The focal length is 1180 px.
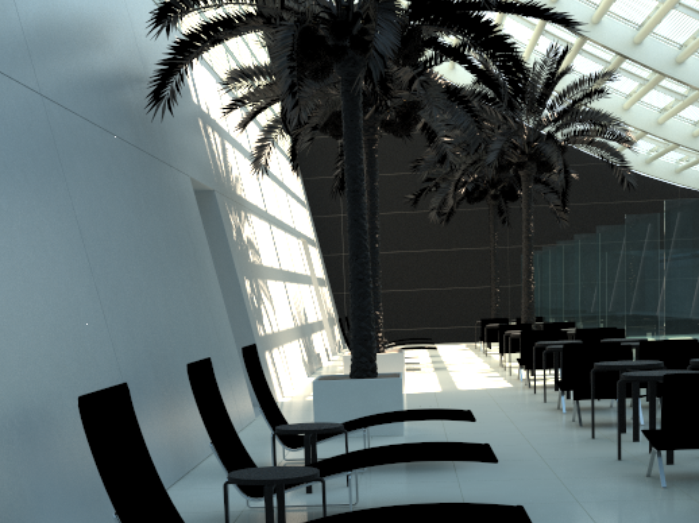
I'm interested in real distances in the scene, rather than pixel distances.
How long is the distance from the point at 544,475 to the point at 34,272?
452 centimetres

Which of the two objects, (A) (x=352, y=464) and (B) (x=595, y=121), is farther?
(B) (x=595, y=121)

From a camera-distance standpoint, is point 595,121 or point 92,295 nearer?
point 92,295

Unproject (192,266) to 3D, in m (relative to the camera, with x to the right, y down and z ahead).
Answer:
(-1.85, 0.07, 13.97)

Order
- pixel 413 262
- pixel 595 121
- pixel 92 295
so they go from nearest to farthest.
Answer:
pixel 92 295
pixel 595 121
pixel 413 262

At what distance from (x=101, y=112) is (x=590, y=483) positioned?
226 inches

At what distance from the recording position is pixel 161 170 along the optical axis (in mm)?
13717

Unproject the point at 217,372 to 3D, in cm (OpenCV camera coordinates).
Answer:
(-154, 129, 1367)

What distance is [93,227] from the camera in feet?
32.3

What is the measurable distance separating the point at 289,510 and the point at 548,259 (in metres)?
22.1

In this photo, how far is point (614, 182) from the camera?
125 ft

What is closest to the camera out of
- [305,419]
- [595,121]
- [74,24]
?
[74,24]

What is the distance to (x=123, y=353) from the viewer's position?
959 centimetres

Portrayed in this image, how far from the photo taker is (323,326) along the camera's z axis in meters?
31.0

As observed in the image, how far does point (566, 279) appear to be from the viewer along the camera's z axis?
1064 inches

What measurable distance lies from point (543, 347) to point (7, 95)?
10.9 m

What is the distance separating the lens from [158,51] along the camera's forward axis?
15988mm

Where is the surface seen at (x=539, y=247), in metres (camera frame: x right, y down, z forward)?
(6.00, -0.39, 38.06)

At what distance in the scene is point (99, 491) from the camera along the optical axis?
309 inches

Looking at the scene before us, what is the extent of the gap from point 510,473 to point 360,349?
3926 mm

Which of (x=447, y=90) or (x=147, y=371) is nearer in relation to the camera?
(x=147, y=371)

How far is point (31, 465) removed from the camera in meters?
6.73

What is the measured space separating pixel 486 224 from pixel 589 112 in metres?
11.6
